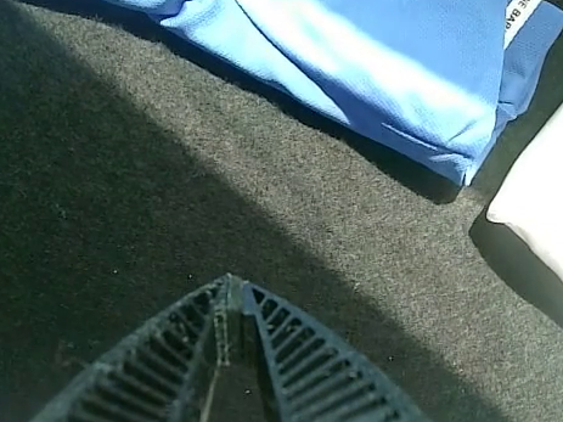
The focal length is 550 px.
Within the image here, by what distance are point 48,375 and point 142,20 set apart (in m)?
0.180

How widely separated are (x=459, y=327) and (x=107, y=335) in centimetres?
18.3

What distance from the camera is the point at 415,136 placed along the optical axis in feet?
0.854

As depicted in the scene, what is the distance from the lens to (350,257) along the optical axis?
288 mm

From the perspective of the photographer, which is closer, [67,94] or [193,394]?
[193,394]

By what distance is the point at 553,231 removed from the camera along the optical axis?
0.917 feet

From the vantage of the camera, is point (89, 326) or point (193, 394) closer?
point (193, 394)

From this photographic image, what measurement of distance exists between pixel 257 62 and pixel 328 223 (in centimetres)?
8.8

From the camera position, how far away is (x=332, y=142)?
28.2 cm

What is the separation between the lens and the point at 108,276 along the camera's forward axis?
0.886 ft

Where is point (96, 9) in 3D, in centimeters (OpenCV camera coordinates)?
(-8.8, -9.7, 26.1)

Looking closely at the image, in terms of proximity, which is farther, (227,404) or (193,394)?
(227,404)

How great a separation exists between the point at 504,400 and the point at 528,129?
14.6 cm

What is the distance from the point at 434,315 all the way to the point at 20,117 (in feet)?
0.761

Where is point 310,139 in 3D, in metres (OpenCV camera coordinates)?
(0.015, -0.036, 0.280)

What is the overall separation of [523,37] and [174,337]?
0.250 m

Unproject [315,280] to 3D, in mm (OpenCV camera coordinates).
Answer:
(18, 36, 286)

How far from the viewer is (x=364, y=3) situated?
262 millimetres

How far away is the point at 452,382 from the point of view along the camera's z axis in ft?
0.989

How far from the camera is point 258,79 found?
0.268m

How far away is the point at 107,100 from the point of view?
265 mm
